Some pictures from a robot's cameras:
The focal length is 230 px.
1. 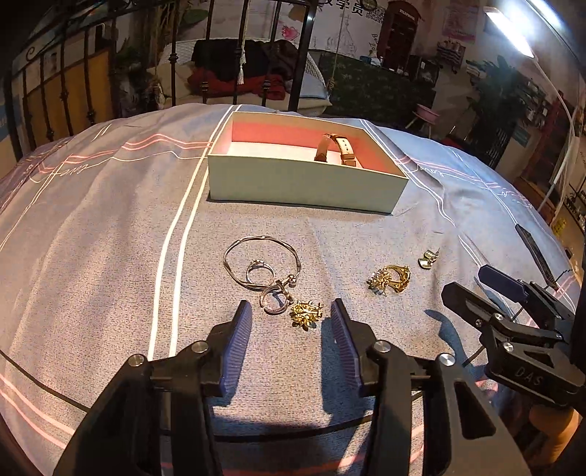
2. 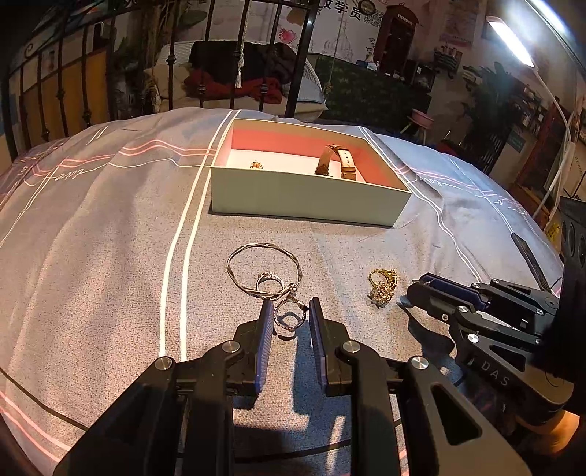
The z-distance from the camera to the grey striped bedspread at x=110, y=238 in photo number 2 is fourteen centimetres.
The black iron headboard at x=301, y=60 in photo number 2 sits sixty-two centimetres from the camera.
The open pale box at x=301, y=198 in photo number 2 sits twenty centimetres from the camera.
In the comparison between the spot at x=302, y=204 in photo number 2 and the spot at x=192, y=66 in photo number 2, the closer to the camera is the spot at x=302, y=204 in photo number 2.
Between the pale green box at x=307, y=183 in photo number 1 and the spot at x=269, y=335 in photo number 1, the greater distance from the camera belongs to the pale green box at x=307, y=183 in photo number 1.
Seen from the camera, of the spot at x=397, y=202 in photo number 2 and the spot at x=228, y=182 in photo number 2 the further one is the spot at x=397, y=202 in photo number 2.
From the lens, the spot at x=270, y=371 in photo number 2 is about eleven centimetres away.
